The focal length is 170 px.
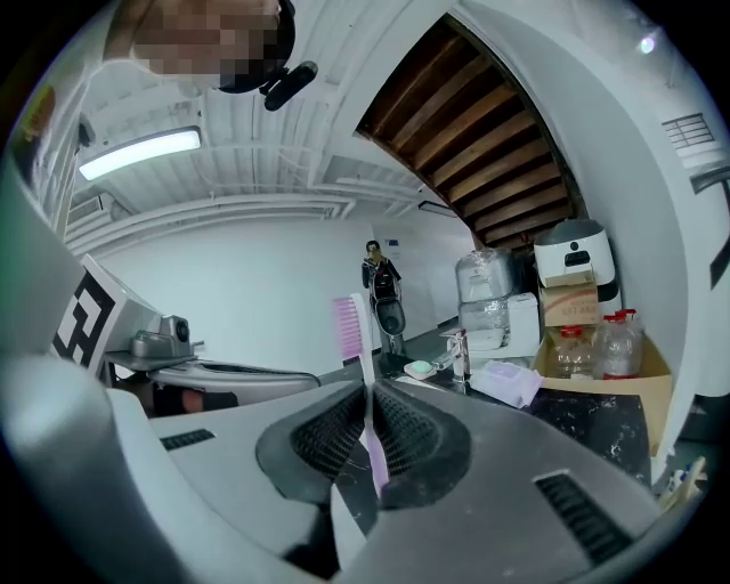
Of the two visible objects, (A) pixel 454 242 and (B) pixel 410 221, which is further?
(A) pixel 454 242

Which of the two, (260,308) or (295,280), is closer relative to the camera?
(260,308)

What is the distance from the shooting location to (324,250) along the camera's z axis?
2432 millimetres

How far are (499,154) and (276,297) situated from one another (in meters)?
2.94

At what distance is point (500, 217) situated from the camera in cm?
169.1

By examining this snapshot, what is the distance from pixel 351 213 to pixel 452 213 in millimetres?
2085

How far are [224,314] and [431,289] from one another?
3460 millimetres

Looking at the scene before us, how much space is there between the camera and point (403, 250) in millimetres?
3112

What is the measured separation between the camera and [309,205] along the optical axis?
206.4 centimetres

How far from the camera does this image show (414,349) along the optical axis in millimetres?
2578

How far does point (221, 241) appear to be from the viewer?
1.82 m

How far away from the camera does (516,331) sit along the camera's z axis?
81.6 cm

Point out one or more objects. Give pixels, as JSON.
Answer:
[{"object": "pink toothbrush", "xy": [346, 325]}]

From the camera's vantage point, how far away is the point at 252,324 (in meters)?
1.89

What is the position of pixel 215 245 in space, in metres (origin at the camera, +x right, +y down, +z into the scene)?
(-1.995, -0.613, 1.778)

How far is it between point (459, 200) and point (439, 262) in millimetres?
1894

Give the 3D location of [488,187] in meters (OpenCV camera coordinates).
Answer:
(1.324, -1.145, 1.471)

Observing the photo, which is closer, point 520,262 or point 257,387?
point 257,387
